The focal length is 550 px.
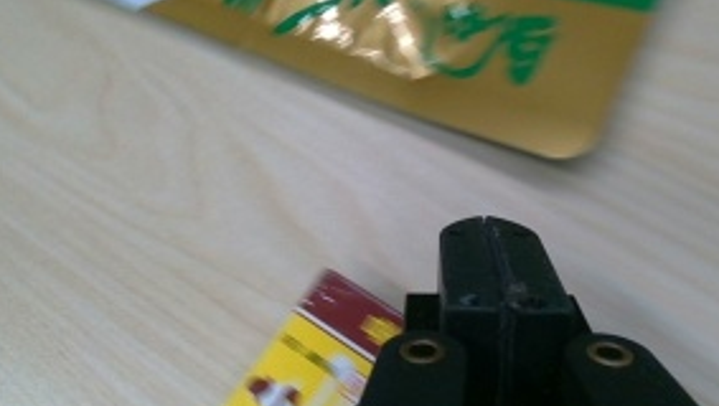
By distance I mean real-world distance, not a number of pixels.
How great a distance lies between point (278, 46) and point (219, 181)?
0.050 meters

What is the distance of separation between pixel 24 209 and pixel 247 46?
8.4 centimetres

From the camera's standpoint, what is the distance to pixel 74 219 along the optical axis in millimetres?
173

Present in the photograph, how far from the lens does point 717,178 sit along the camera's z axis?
0.472ft

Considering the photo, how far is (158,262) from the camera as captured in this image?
0.162 meters

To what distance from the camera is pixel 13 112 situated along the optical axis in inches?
7.72

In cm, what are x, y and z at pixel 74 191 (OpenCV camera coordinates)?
(-8.5, -0.3, 17.8)

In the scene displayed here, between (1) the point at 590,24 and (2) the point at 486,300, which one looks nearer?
(2) the point at 486,300

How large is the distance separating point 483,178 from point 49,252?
0.415 feet

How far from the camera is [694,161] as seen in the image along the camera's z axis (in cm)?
14.8

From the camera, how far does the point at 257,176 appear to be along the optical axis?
0.169 metres

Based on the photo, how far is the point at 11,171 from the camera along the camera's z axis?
185mm

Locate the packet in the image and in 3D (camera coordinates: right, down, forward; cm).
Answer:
[303, 374], at (-1.4, 4.4, 14.1)

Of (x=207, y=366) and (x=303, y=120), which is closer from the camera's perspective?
(x=207, y=366)

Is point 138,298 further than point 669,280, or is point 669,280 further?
point 138,298

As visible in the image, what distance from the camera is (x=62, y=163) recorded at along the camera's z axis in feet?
0.601

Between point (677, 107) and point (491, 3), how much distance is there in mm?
66

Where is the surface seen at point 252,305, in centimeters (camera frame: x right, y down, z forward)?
(-2.8, 2.8, 15.2)
